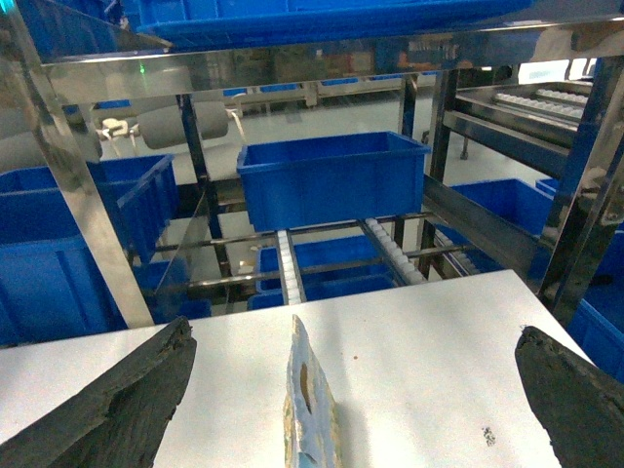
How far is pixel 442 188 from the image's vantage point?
3.421 ft

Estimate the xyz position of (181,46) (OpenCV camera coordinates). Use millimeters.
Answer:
(-147, -208, 409)

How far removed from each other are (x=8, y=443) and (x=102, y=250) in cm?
47.0

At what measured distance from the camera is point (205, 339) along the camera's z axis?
1.735 ft

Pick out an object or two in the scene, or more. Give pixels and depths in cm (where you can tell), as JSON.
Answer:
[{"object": "table", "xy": [430, 340], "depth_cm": 50.9}, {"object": "blue bin", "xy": [331, 180]}]

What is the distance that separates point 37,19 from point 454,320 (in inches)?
22.50

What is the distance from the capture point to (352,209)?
39.21 inches

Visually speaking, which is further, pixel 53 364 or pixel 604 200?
pixel 604 200

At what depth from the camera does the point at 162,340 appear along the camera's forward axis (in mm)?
86

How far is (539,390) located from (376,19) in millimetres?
398

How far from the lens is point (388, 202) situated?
100.4cm

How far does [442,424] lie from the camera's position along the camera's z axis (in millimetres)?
417

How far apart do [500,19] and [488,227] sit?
0.49 meters

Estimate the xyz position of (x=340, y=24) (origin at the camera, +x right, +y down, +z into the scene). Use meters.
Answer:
(0.020, -0.221, 0.393)

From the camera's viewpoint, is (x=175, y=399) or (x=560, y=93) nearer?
(x=175, y=399)

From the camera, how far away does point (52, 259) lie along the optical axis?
1.834ft

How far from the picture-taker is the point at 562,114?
39.75 inches

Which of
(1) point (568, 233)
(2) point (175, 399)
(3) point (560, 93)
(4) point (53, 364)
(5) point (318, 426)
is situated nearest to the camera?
(2) point (175, 399)
